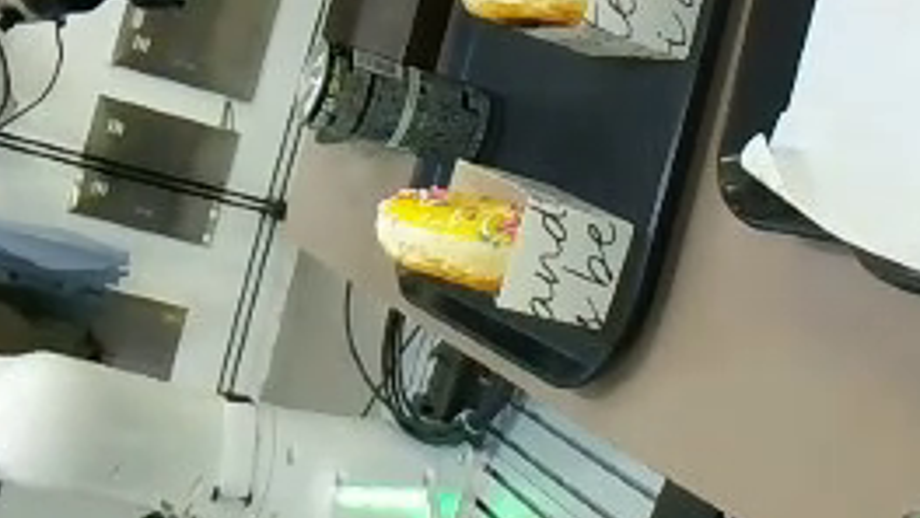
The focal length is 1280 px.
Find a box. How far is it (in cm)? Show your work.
Position in the image: (568, 260)
Opposite edges: (511, 310), (548, 190)
Apparent span = √((548 − 511)² + (310 − 190)²) = 126 px
True span ≈ 5.7 cm
Depth = focal length × true span / apparent span = 1280 × 5.7 / 126 = 57.9 cm
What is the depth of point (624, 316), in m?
0.545
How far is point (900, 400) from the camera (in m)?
0.395
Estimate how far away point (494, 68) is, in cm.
73.4
